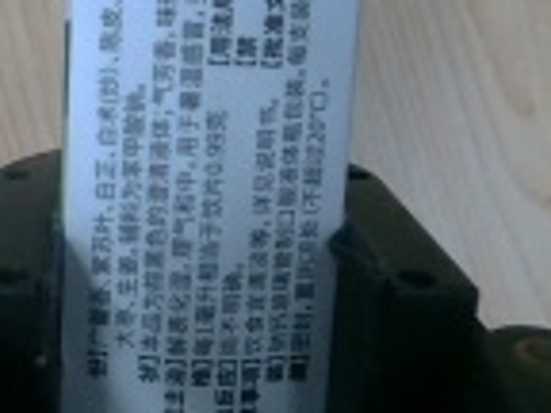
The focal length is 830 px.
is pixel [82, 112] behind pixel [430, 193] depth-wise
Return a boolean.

False

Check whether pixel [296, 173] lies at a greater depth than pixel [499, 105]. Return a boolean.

False

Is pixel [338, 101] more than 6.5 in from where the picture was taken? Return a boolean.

False

